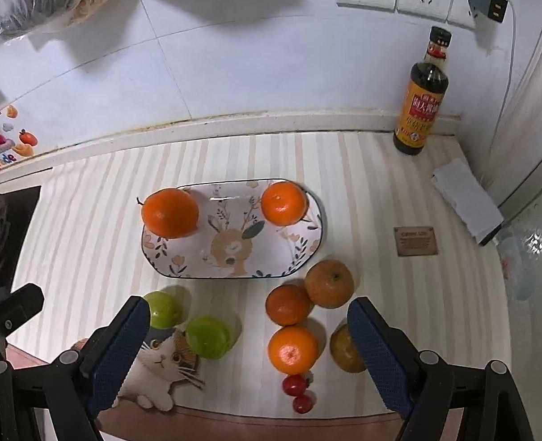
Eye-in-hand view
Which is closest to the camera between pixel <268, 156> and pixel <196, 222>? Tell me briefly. Out of pixel <268, 156> and pixel <196, 222>, closest to the camera is pixel <196, 222>.
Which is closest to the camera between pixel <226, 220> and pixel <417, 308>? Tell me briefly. Out of pixel <226, 220> and pixel <417, 308>, closest to the camera is pixel <417, 308>.
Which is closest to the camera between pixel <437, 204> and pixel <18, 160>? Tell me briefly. Out of pixel <437, 204> and pixel <18, 160>, closest to the camera is pixel <437, 204>.
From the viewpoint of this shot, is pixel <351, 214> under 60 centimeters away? Yes
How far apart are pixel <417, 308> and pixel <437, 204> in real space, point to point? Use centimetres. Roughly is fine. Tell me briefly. Measured point to point, pixel <417, 308> and pixel <437, 204> are 18 centimeters apart.
